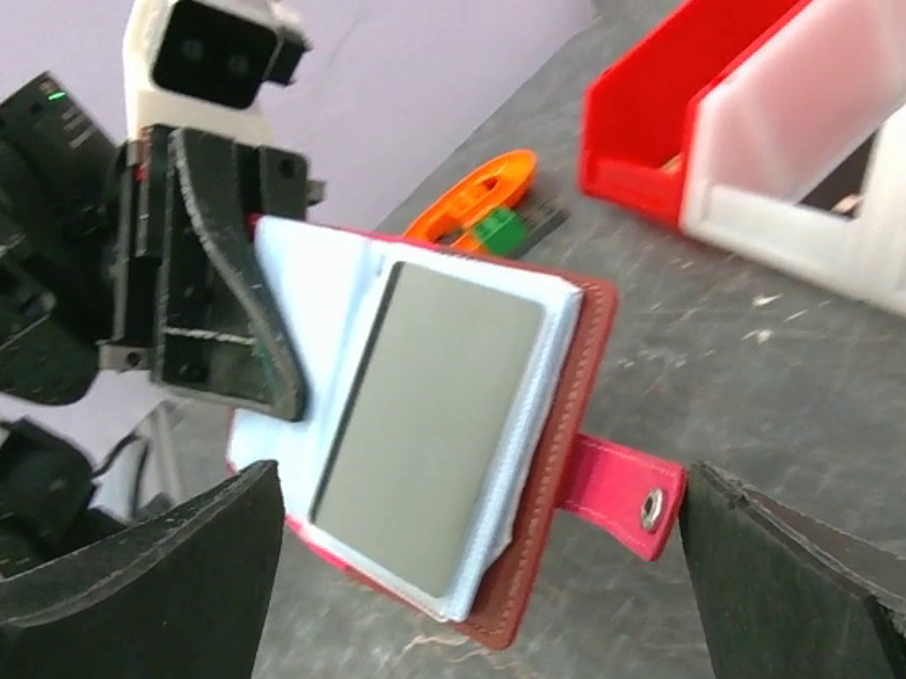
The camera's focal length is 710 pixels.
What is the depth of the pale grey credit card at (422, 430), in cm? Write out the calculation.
Actual size ~ 8.4 cm
Opposite edges: (379, 563), (472, 283)
Apparent size = sqrt((472 - 379)**2 + (563 - 283)**2) = 295 px
Depth = focal length * actual size / apparent size = 710 * 8.4 / 295 = 20.2 cm
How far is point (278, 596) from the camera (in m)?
0.436
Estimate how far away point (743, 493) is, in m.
0.120
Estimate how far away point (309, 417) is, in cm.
22.9
